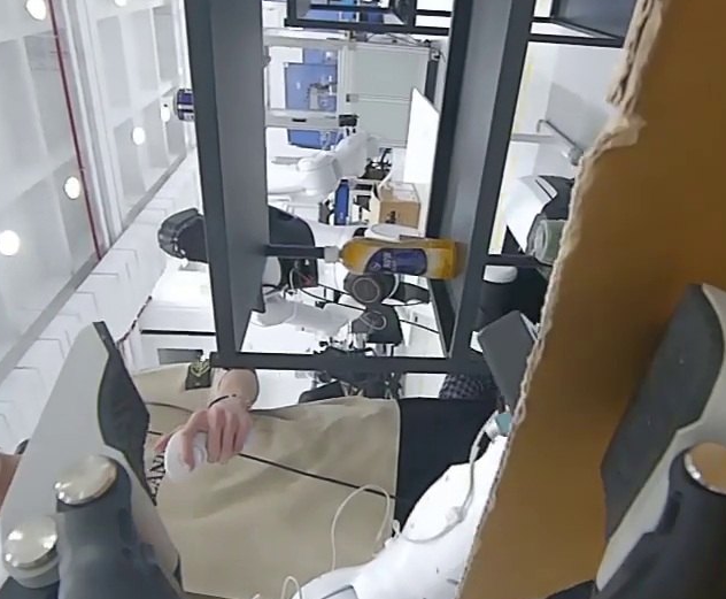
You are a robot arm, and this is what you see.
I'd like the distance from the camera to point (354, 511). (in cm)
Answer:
Maybe 86.0 cm.
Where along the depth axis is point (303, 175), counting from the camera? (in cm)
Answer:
I'd say 146.7 cm.
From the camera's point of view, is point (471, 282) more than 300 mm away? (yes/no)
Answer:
yes
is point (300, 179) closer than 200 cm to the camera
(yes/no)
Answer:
yes
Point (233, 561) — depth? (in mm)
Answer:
Its depth is about 838 mm.
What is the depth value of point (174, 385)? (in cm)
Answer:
95.6 cm from the camera.
